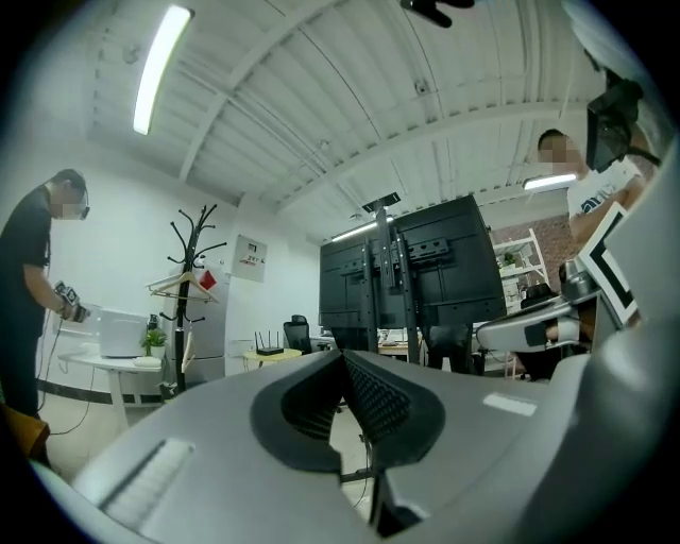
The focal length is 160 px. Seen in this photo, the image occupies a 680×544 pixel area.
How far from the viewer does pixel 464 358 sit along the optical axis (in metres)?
1.072

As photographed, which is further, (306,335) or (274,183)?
(306,335)

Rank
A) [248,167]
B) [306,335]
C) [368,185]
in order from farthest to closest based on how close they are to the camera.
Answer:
[306,335], [368,185], [248,167]

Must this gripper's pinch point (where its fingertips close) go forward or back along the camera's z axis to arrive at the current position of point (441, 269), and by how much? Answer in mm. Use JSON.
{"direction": "forward", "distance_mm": 645}

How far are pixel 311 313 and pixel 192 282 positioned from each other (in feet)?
7.929

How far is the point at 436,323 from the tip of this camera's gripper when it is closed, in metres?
0.773

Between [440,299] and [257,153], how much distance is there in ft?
7.735

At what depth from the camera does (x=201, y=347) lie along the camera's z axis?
1069 millimetres

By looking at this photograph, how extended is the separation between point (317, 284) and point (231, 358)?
215.7 cm

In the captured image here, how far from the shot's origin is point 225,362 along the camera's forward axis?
1.484 metres

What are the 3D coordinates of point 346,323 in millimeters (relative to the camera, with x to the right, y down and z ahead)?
(56, 332, 1021)

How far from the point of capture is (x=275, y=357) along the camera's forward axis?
130.8cm

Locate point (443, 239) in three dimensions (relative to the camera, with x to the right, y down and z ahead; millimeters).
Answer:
(521, -165, 704)

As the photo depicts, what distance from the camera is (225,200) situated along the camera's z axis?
2025 millimetres

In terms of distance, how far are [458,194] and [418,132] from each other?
156.5cm

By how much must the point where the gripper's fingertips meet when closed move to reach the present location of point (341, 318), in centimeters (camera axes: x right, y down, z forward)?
(1.4, 25.2, 94.6)

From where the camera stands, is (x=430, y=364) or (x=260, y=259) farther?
(x=260, y=259)

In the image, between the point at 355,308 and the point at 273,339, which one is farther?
the point at 273,339

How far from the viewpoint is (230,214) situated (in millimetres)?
2049

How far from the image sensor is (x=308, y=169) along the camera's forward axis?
1.914 metres

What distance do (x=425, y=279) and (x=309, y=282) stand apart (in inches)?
102.74

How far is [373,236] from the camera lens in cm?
108.2

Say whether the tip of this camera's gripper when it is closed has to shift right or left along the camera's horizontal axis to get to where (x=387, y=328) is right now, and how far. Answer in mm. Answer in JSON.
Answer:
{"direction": "right", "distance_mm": 265}

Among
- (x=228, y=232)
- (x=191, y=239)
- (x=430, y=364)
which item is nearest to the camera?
(x=191, y=239)

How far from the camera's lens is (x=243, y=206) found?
6.897ft

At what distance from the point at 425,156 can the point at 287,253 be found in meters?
2.526

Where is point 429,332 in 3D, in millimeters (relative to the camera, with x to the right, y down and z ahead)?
(936, 606, 1460)
